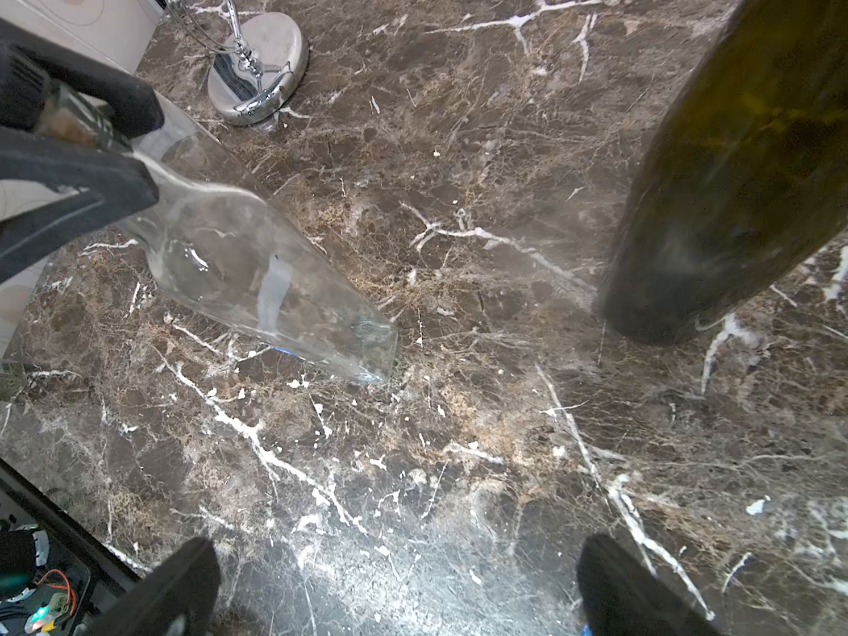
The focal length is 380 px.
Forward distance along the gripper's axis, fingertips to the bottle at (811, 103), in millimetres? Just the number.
53
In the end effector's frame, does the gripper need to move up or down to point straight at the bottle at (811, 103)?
up
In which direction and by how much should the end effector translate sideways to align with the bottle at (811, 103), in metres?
0.11 right
